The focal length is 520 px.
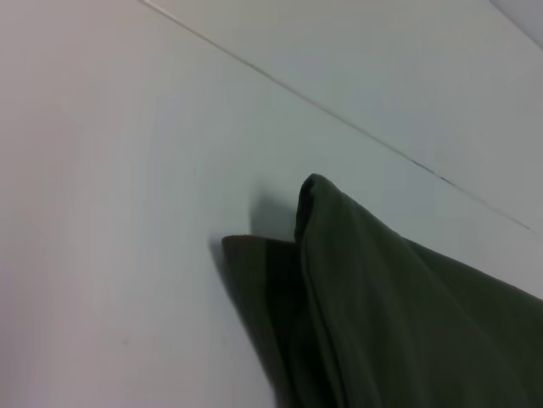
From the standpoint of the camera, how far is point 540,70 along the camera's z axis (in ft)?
2.696

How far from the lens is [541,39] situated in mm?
932

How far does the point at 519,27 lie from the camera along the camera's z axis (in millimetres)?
887
